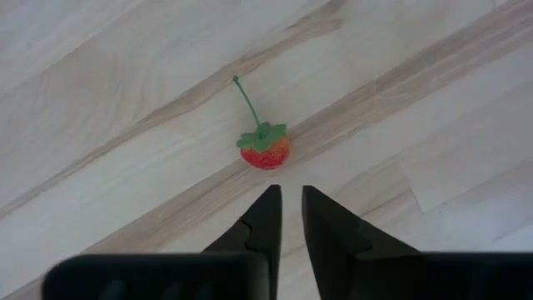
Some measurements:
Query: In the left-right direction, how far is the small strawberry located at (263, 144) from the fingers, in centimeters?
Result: 1.3cm left
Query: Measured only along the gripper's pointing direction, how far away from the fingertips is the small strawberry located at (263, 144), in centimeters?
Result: 3.6cm
